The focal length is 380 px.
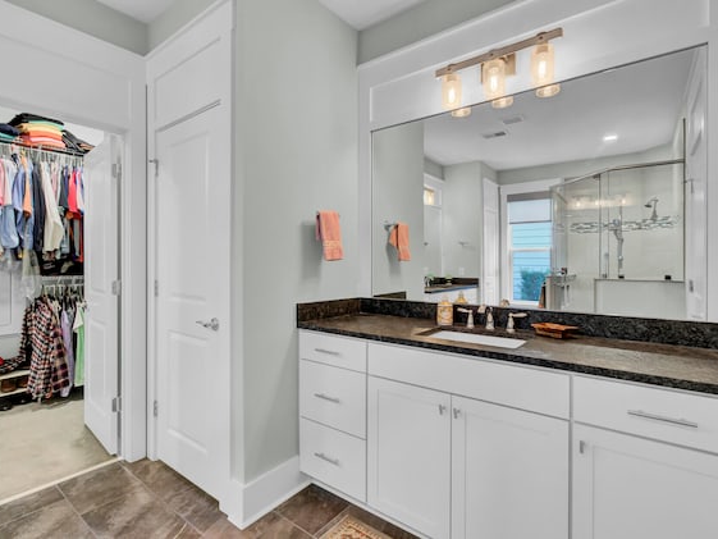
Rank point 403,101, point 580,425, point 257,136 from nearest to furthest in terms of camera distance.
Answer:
point 580,425 → point 257,136 → point 403,101

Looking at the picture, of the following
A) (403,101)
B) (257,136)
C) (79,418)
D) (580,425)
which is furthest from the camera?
(79,418)

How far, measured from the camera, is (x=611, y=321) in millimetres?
1709

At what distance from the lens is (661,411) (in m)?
1.12

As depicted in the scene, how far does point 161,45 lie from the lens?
2228 millimetres

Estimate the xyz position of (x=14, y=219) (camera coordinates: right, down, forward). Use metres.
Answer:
(-2.69, -0.39, 2.99)

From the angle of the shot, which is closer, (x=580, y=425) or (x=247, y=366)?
(x=580, y=425)

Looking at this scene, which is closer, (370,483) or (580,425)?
(580,425)

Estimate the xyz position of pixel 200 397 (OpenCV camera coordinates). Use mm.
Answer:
(-860, 694, 2078)

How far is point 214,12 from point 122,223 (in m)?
1.34

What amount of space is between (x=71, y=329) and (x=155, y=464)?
1762mm

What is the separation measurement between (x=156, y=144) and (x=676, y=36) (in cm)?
265

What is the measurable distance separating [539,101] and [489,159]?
1.16ft

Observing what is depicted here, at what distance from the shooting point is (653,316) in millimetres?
1619

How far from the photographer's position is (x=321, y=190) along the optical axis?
2264 mm

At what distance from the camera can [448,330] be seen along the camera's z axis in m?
2.00

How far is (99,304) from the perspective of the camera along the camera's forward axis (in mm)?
2605

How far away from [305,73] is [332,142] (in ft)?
1.31

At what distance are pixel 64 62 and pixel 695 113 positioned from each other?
3.00 m

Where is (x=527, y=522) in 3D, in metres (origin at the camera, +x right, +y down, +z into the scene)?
(0.60, 0.90, 1.35)

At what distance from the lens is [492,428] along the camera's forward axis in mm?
1429

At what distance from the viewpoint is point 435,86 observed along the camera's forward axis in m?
2.22

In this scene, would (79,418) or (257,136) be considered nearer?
(257,136)
